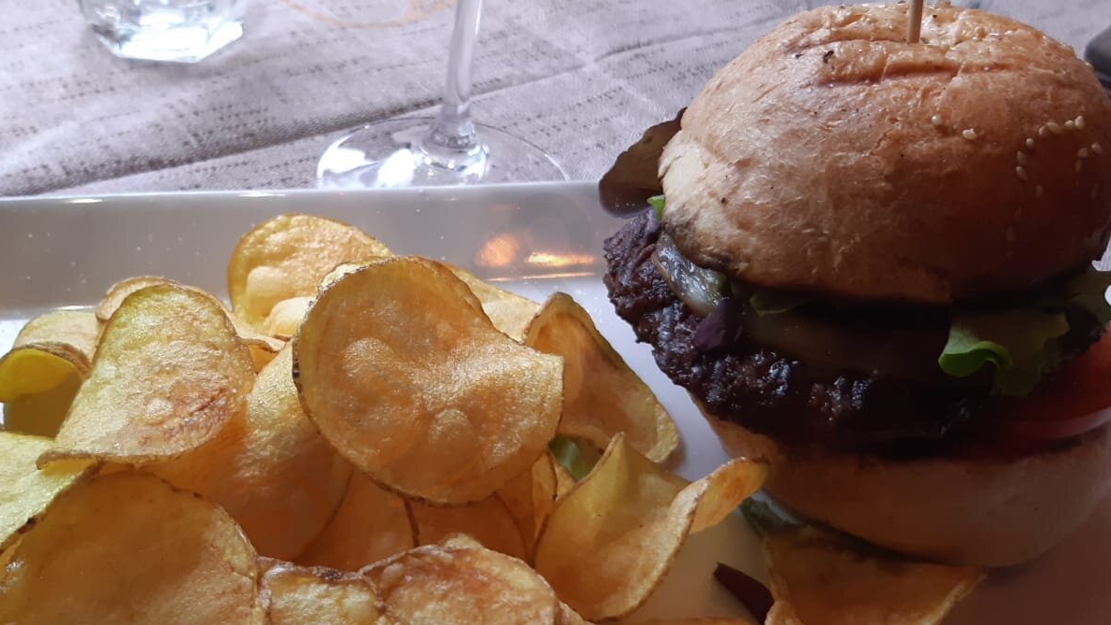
Not the pixel distance, the real one: how far is the burger bottom bun at [941, 493] from the hamburger at [896, 278]?
Answer: roughly 4.7 cm
